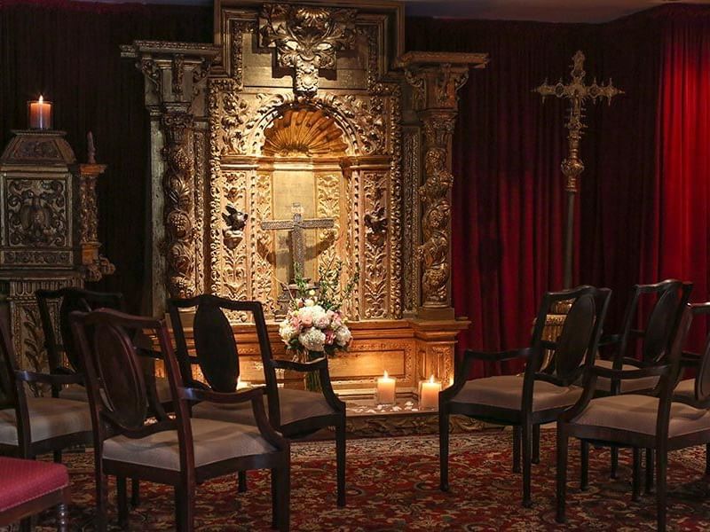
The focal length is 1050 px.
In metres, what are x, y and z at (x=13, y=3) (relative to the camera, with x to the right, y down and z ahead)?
(-2.10, -1.62, 6.47)

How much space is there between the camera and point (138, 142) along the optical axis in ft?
22.1

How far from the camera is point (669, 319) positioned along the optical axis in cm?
500

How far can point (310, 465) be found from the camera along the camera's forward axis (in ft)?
17.3

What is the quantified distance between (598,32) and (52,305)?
4.22 metres

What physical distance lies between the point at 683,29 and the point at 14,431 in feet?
16.7

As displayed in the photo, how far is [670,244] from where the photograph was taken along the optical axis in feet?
23.1

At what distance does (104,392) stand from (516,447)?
2265mm

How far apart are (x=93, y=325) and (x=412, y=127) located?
3.65 meters

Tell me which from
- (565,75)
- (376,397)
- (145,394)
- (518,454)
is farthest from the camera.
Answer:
(565,75)

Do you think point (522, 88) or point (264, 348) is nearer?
point (264, 348)

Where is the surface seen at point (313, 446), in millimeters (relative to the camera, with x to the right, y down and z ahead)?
(-223, 977, 5684)

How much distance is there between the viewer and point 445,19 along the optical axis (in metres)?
7.20

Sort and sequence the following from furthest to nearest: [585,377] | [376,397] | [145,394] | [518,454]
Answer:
[376,397], [518,454], [585,377], [145,394]

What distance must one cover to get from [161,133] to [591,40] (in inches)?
124

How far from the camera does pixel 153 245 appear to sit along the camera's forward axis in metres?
6.46

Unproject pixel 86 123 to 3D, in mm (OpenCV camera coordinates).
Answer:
(-1697, -901, 6641)

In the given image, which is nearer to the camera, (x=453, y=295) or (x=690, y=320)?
(x=690, y=320)

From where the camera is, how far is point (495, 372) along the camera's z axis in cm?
749

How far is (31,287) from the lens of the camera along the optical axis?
5.63 m

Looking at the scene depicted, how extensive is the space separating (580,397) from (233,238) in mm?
2975

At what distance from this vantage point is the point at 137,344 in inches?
218

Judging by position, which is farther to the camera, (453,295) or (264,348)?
(453,295)
